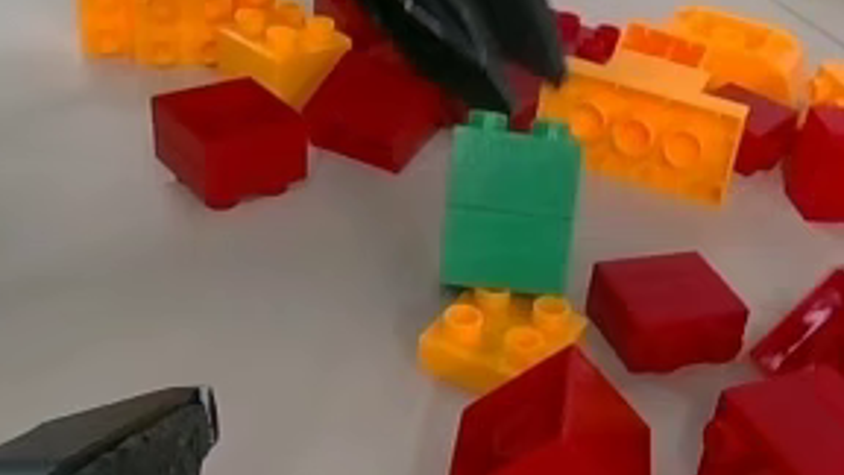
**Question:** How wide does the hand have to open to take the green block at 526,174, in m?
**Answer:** The estimated width of the green block at 526,174 is 0.019 m.

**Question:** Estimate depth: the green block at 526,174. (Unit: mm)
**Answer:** The camera sees the green block at 526,174 at a depth of 276 mm.

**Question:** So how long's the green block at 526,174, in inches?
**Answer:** The longest measurement of the green block at 526,174 is around 1.2 in.

